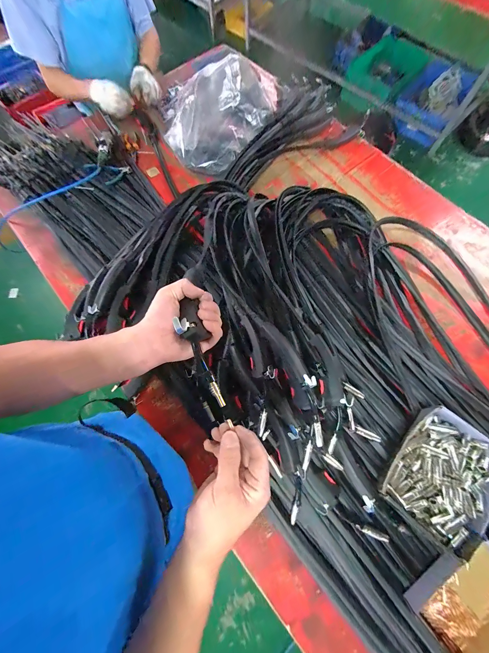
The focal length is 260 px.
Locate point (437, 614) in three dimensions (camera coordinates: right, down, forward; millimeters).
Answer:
(383, 570, 516)

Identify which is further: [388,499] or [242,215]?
[242,215]

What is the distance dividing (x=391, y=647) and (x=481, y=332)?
2.566 ft

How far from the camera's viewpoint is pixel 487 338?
760mm

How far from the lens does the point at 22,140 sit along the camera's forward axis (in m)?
0.970

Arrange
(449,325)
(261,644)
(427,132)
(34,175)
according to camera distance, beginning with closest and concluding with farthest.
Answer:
(449,325) → (34,175) → (261,644) → (427,132)

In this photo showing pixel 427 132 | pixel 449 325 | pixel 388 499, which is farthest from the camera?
pixel 427 132

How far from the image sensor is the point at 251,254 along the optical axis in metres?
0.781

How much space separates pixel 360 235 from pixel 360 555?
837mm

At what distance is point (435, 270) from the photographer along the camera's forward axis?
2.735ft

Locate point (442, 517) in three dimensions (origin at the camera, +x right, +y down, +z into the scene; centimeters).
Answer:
(40.8, 39.3, 53.8)

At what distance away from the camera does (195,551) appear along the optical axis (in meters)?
0.276

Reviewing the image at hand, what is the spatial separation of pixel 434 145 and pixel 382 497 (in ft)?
8.492

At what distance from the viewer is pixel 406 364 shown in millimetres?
704

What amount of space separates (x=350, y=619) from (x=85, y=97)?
1.774 metres

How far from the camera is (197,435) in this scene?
2.222 ft

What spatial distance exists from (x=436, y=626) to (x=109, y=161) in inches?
60.45

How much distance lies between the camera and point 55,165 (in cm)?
89.8

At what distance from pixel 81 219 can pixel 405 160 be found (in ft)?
8.009

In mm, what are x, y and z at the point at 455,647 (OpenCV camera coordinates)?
(399, 607, 495)

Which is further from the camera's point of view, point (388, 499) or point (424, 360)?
point (424, 360)

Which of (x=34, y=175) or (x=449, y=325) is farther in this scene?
(x=34, y=175)

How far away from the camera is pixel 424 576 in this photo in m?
0.522
